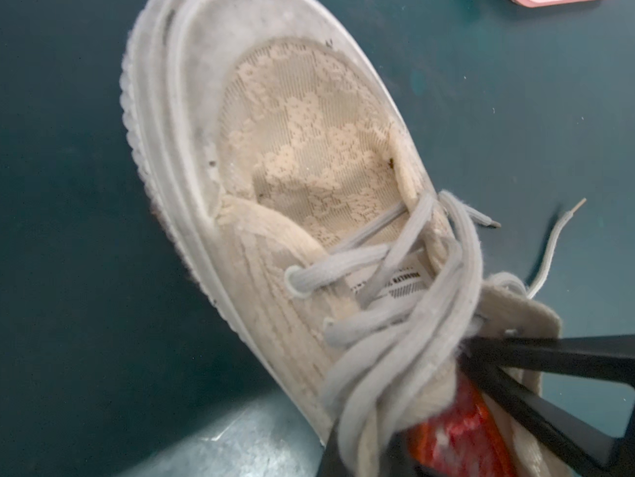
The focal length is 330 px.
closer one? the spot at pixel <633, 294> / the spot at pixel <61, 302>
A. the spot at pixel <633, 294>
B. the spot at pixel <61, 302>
B
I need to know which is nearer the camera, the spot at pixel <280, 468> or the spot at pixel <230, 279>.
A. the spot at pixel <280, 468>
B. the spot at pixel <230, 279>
B
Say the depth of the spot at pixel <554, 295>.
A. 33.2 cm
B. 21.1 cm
B
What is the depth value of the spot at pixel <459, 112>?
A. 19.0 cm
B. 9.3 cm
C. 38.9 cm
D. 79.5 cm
A
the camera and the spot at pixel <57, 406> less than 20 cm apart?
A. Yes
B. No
A
